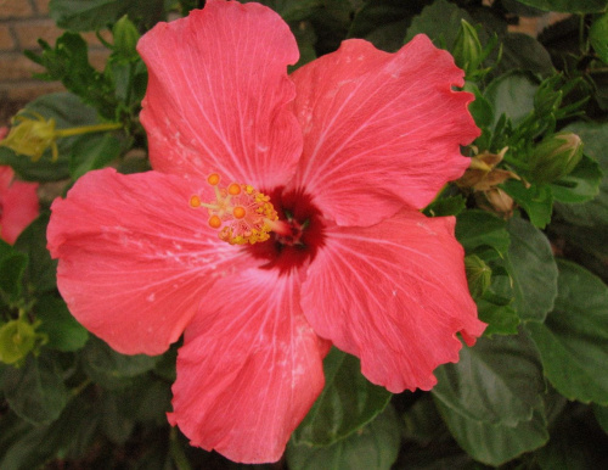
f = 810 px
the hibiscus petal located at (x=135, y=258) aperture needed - 5.8 centimetres
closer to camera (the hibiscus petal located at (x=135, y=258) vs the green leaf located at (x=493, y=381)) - The hibiscus petal
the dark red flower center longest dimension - 2.8 centimetres
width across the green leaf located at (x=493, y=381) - 4.3 centimetres
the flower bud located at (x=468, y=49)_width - 1.0 centimetres
